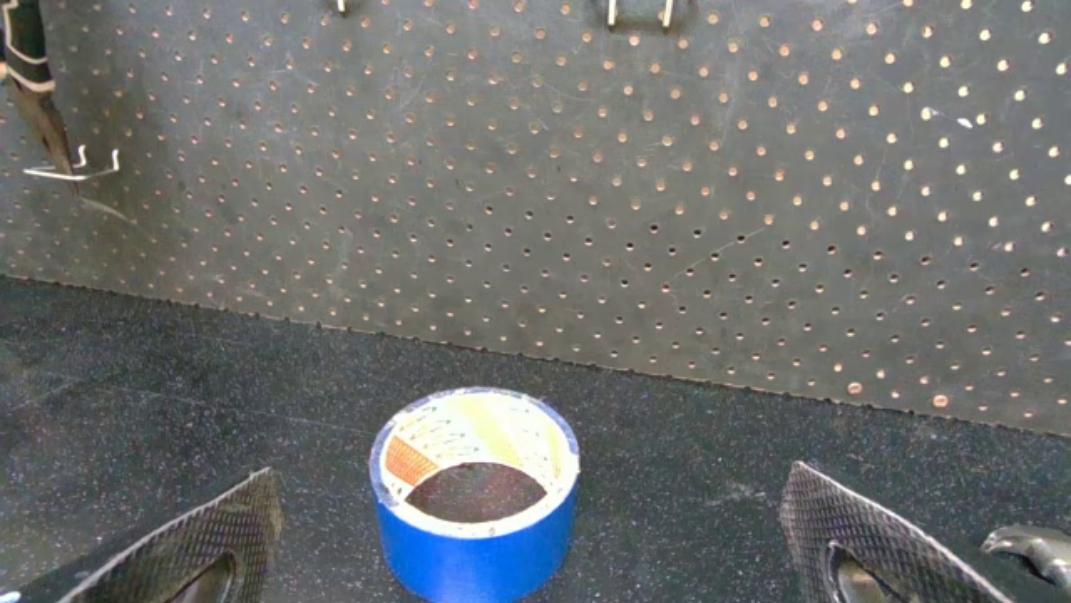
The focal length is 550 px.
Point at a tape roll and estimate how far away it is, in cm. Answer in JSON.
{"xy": [489, 560], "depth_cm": 22.0}
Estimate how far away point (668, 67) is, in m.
0.291
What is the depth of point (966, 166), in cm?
28.2
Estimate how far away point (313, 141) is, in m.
0.350
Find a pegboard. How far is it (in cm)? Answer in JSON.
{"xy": [738, 200], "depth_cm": 31.3}
